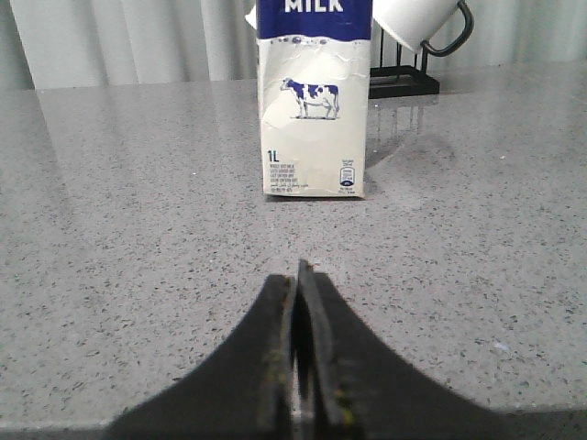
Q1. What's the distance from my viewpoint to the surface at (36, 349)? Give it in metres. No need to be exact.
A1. 0.21 m

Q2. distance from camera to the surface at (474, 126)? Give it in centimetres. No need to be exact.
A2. 47 cm

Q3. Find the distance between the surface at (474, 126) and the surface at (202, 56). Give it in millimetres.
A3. 463 mm

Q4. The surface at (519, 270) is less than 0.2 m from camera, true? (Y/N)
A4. N

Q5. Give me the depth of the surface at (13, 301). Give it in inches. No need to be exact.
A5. 10 in

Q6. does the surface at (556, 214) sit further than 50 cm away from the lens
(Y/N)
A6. N

